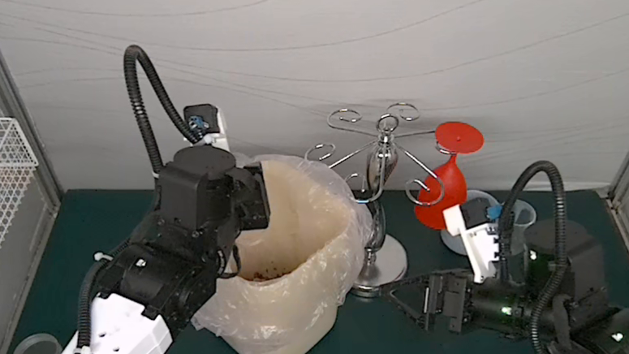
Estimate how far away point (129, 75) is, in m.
0.489
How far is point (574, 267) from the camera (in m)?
0.538
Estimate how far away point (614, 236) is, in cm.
118.5
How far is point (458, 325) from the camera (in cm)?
62.3
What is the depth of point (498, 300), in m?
0.625
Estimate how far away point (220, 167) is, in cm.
53.7
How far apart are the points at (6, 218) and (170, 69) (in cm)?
43.0
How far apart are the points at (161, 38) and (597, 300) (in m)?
0.805
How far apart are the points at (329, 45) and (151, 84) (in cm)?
52.1
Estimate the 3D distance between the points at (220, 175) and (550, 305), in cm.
33.4
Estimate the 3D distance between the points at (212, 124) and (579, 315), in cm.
40.9
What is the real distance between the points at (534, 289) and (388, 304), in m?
0.161
